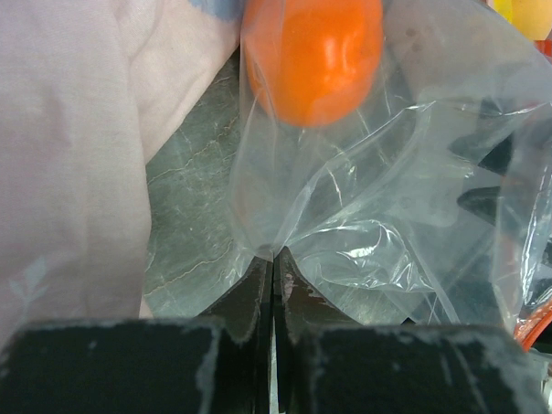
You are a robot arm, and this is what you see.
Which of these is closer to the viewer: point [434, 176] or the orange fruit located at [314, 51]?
The orange fruit located at [314, 51].

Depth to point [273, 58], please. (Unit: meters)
Approx. 0.174 meters.

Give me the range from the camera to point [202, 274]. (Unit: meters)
Approx. 0.189 meters.

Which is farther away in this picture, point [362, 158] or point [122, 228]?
Point [362, 158].

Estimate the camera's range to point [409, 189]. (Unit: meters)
Approx. 0.242 meters.

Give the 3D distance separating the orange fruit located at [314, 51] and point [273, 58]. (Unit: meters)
Approx. 0.021 meters.

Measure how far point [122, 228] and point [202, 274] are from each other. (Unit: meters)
Approx. 0.079 meters.

